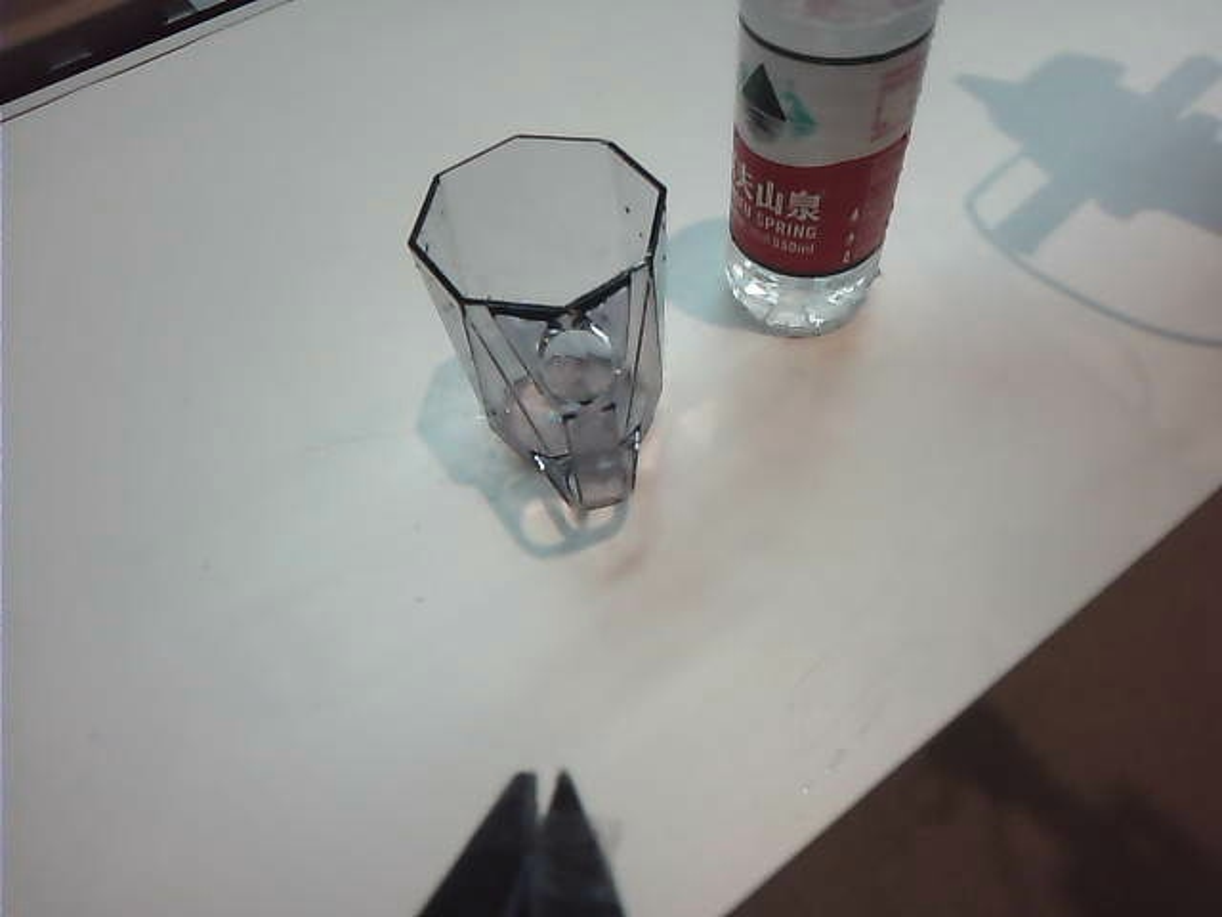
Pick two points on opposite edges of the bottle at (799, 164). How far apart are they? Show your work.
Actual size ~ 5.8 cm
Edges: (733, 161), (899, 169)
Apparent size = sqrt((899 - 733)**2 + (169 - 161)**2) = 166 px
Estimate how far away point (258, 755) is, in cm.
28.4
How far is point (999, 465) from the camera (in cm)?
32.5
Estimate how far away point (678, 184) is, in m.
0.422
